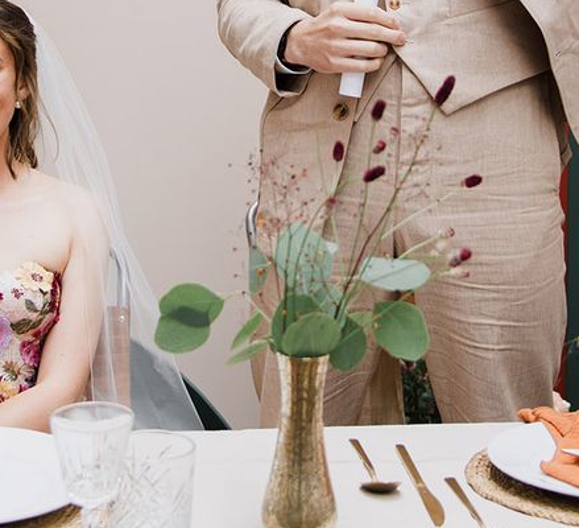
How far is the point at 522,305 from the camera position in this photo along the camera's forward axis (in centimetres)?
187

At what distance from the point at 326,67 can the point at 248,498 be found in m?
0.85

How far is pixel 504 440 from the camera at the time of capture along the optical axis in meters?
1.29

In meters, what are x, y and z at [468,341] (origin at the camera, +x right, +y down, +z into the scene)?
(0.30, 0.13, 1.86)

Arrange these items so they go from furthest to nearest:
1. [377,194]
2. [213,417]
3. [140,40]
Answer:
1. [140,40]
2. [213,417]
3. [377,194]

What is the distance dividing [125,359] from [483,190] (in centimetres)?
70

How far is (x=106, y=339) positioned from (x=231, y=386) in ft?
3.44

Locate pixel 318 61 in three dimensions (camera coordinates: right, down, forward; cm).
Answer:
(5, -34, 178)

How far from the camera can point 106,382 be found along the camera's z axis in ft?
6.28

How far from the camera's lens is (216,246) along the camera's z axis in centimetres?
290

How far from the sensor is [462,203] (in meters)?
1.86

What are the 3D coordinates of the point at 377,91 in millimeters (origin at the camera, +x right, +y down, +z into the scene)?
(151, -295, 1845)

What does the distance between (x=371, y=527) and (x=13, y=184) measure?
1.13 metres

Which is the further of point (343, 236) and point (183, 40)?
point (183, 40)

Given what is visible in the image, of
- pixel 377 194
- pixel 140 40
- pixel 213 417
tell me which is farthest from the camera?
pixel 140 40

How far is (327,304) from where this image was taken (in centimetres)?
98

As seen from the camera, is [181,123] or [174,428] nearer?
[174,428]

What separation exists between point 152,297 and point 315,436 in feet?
4.01

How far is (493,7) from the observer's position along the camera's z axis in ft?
5.97

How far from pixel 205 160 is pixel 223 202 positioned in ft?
0.41

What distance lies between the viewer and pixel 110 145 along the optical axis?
9.23 feet

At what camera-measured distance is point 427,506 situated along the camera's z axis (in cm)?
114

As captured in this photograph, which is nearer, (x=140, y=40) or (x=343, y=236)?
(x=343, y=236)
